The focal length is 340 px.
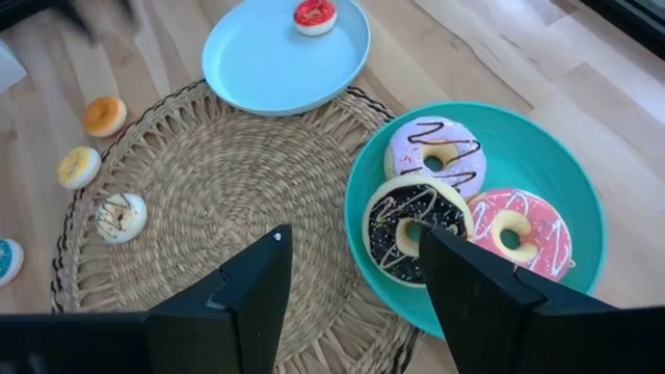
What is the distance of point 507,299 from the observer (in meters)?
0.063

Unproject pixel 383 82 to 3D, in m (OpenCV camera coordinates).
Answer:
(0.057, -0.109, 0.356)

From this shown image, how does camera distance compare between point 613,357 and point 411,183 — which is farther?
point 411,183

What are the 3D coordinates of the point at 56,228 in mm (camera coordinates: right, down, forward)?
(-285, 44, 348)

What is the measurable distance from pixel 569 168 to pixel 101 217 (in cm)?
42.0

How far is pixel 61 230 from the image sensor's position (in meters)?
0.346

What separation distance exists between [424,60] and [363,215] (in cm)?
19.5

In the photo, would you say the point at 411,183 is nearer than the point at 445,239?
No

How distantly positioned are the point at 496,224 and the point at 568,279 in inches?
2.63

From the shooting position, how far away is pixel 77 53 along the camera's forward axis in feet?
1.457

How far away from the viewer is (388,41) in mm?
376

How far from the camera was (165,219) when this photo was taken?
0.330m

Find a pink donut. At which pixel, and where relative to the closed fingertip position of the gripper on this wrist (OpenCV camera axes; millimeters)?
[516,233], offset (135, 18, 152)

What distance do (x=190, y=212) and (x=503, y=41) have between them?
366mm

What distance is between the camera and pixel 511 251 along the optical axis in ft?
0.815

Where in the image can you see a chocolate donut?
(418, 229)

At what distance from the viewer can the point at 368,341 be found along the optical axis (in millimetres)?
267

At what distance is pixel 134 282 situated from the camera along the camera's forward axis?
31.2 cm
